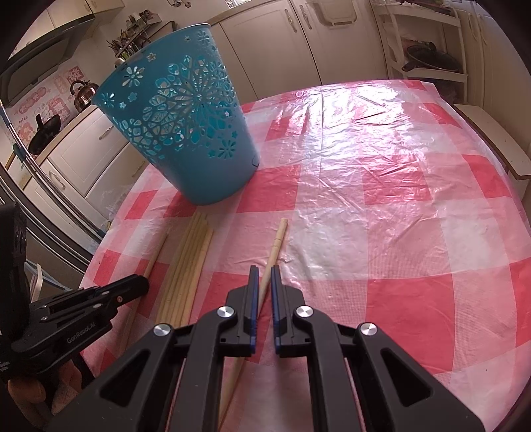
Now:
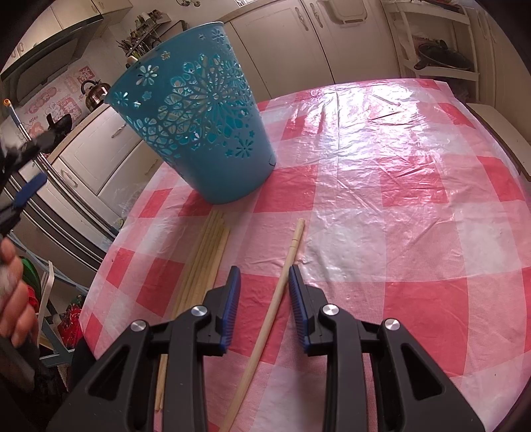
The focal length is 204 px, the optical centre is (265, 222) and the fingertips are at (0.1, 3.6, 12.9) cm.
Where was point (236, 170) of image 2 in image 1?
[219, 171]
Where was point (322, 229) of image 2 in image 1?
[303, 228]
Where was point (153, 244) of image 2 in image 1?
[139, 246]
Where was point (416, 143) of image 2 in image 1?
[399, 143]
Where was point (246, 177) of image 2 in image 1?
[228, 178]
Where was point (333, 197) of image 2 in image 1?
[315, 196]
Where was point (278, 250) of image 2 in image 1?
[260, 249]
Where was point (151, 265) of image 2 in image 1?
[136, 267]
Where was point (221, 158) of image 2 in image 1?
[204, 159]
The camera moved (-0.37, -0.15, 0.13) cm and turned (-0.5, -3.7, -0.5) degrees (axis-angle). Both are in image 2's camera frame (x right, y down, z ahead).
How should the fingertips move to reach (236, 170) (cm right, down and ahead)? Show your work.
In image 1: (219, 171)
Lens distortion: small
Without the rotation = (219, 171) rotated by (0.5, 3.7, 0.5) degrees = (233, 169)
Parallax in x = 233 − 236 = -3 px, too small to triangulate
Estimated depth ≈ 18.0 cm
Right of the camera = (x − centre x) × depth / focal length = (236 − 265) × 18.0 / 204 = -2.6 cm
Down from the camera = (y − centre y) × depth / focal length = (170 − 222) × 18.0 / 204 = -4.6 cm
Offset = (right, down, depth) − fingertips = (-2.6, -4.6, 18.0) − (0.1, 3.6, 12.9) = (-2.7, -8.2, 5.1) cm
Between the fingers? no
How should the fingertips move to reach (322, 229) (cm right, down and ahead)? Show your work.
In image 1: (303, 228)
Lens distortion: small
Without the rotation = (303, 228) rotated by (0.5, 3.7, 0.5) degrees = (317, 227)
Parallax in x = 317 − 322 = -5 px, too small to triangulate
Estimated depth ≈ 14.3 cm
Right of the camera = (x − centre x) × depth / focal length = (322 − 265) × 14.3 / 204 = 4.0 cm
Down from the camera = (y − centre y) × depth / focal length = (229 − 222) × 14.3 / 204 = 0.5 cm
Offset = (right, down, depth) − fingertips = (4.0, 0.5, 14.3) − (0.1, 3.6, 12.9) = (3.9, -3.1, 1.4) cm
Between the fingers? no
